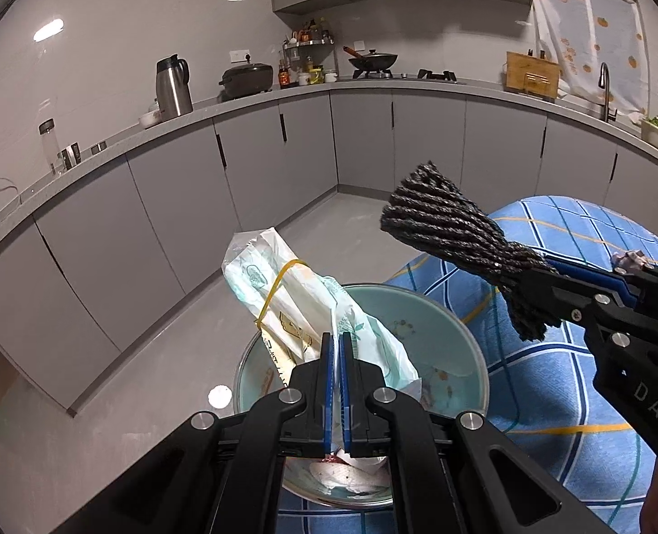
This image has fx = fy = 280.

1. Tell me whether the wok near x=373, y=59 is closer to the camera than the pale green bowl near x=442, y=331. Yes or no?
No
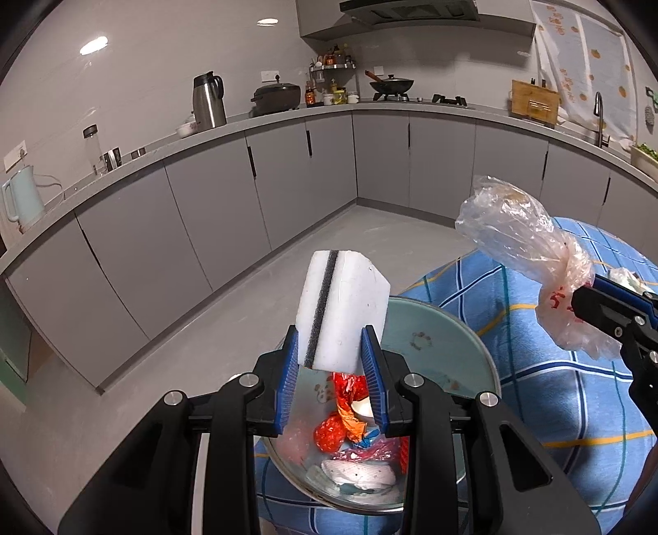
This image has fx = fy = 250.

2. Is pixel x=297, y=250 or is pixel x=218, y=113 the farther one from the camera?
Pixel x=297, y=250
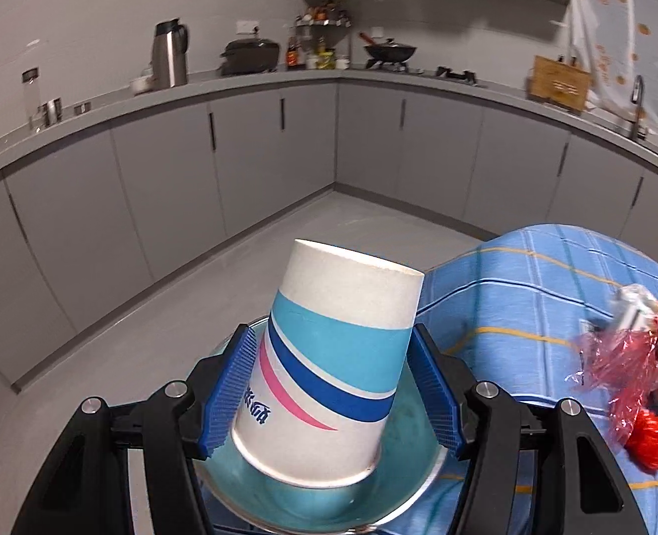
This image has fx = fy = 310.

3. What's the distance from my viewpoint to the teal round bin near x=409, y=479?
Approx. 0.191 m
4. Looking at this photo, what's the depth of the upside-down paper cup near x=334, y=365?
Approx. 0.093 m
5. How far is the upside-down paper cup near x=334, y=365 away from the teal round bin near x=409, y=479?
Approx. 0.177 m
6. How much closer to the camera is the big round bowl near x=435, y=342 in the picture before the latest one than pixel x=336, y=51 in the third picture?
1.645 m
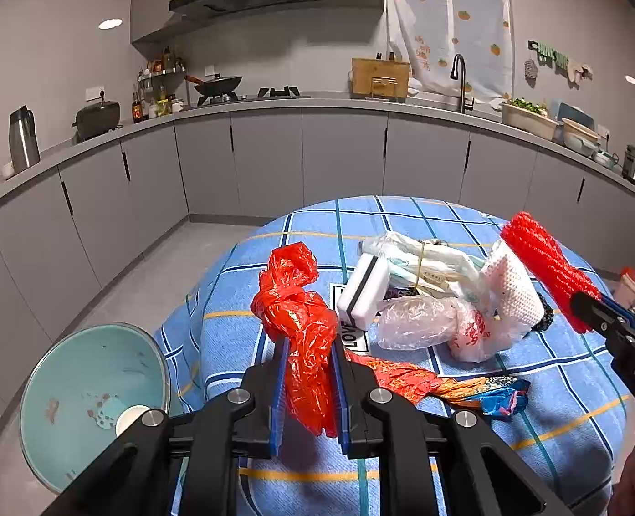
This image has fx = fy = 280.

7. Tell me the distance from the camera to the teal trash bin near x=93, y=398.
Approx. 0.272 m
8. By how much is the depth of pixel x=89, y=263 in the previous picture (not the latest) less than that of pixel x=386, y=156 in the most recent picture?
0.519 m
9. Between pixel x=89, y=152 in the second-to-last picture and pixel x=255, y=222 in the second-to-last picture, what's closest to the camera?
Pixel x=89, y=152 in the second-to-last picture
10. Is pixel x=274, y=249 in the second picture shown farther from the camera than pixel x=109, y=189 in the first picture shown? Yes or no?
Yes
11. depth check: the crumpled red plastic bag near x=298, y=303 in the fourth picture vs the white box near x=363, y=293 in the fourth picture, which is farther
The white box
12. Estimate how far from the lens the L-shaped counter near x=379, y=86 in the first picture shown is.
Approx. 1.288 m
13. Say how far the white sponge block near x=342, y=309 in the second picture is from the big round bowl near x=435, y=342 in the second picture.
Approx. 0.208 m
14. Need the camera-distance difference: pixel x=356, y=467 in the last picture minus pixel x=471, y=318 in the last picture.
Approx. -0.066 m
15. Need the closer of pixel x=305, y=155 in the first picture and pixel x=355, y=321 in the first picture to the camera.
Pixel x=355, y=321 in the first picture
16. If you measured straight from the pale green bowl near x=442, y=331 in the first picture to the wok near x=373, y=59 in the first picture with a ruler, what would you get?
Approx. 1.737 m
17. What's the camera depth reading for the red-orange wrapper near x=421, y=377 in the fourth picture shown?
Approx. 0.188 m
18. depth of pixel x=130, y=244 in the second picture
Approx. 0.722 m
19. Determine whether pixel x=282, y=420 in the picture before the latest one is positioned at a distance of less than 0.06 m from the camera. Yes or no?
No
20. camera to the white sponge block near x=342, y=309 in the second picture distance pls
Approx. 0.111 m
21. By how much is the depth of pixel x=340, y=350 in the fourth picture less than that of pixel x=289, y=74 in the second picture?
1.448 m
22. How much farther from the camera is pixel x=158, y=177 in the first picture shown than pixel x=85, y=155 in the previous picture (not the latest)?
0.172 m
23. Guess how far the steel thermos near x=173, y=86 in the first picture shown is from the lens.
Approx. 0.761 m
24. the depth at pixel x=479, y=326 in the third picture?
Approx. 0.283 m
